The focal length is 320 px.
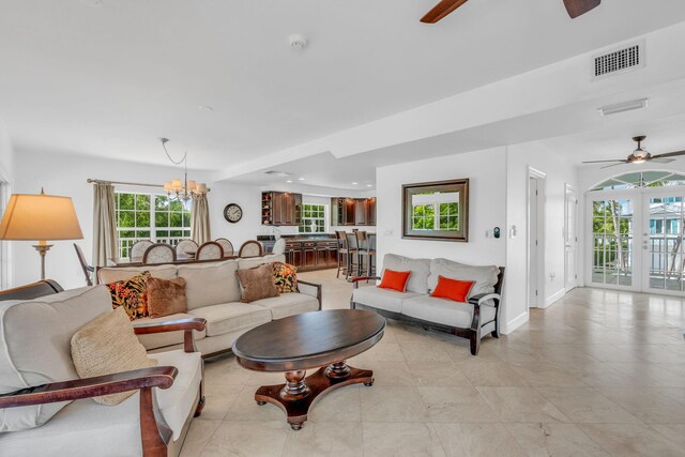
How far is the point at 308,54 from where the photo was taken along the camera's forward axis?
95.2 inches

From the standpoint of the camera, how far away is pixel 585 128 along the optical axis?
3.09 m

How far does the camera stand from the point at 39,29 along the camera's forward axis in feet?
6.88

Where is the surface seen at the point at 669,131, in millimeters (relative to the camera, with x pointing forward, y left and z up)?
(4129, -4282, 1276)

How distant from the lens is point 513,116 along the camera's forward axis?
2760 millimetres

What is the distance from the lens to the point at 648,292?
237 inches

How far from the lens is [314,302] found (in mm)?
3822

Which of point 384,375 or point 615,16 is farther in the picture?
point 384,375

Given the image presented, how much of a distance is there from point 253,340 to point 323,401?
29.0 inches

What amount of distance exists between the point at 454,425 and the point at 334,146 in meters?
3.61

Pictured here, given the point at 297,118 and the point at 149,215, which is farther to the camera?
the point at 149,215

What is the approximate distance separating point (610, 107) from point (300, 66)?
2.52 m

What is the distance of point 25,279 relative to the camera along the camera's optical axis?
213 inches

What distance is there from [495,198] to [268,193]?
238 inches

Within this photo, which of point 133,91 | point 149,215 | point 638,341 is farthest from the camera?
point 149,215

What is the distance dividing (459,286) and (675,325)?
3.09 metres

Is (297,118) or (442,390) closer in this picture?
(442,390)

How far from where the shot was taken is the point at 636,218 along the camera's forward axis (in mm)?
6121

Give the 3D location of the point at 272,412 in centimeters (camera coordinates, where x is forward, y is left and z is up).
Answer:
(231, 51, -135)

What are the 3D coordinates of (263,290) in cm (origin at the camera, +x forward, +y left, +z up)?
(369, 92, -73)

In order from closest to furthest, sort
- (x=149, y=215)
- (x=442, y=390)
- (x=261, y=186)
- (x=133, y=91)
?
1. (x=442, y=390)
2. (x=133, y=91)
3. (x=149, y=215)
4. (x=261, y=186)

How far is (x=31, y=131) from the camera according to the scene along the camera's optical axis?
4.30 metres

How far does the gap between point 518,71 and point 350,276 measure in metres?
5.85
